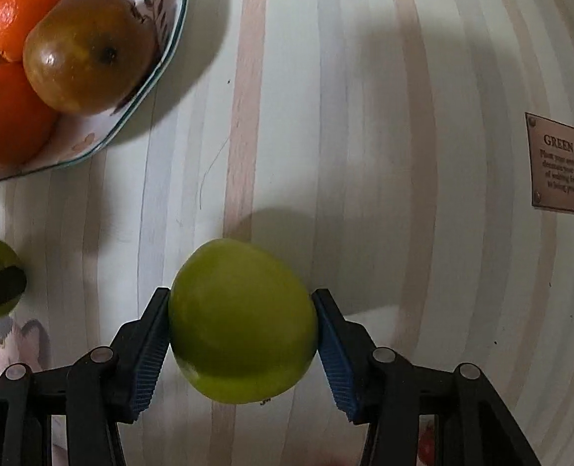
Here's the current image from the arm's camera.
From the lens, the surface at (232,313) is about 8.4 centimetres away.
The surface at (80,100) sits 9.5 centimetres from the camera.
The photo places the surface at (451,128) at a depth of 12.1 centimetres.
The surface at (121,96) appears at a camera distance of 10.5 centimetres.
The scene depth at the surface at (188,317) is 8.6 centimetres.
